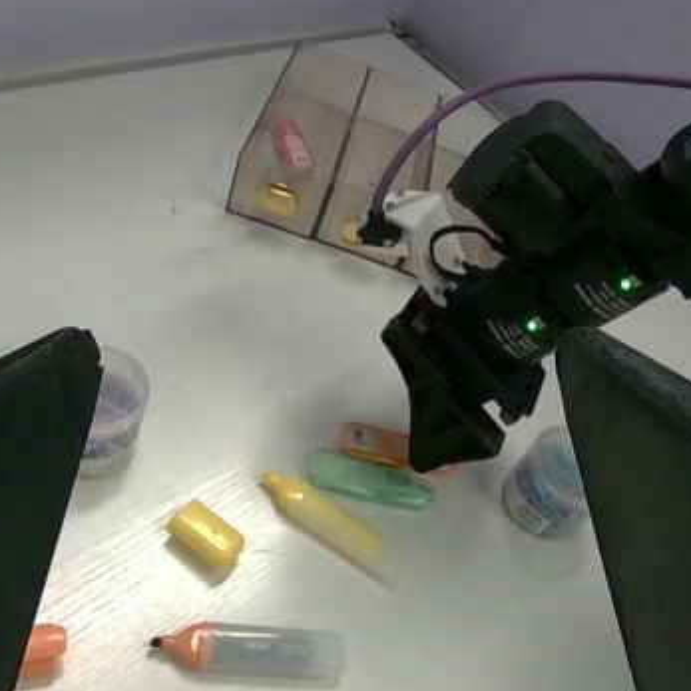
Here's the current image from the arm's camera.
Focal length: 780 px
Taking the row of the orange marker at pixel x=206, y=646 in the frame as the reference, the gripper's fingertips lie above it.
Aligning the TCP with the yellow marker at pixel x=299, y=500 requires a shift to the left.
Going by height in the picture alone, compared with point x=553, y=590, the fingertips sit higher.
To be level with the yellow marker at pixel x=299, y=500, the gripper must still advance 10.2 cm.
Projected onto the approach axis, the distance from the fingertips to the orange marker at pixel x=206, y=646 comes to 1.4 cm.
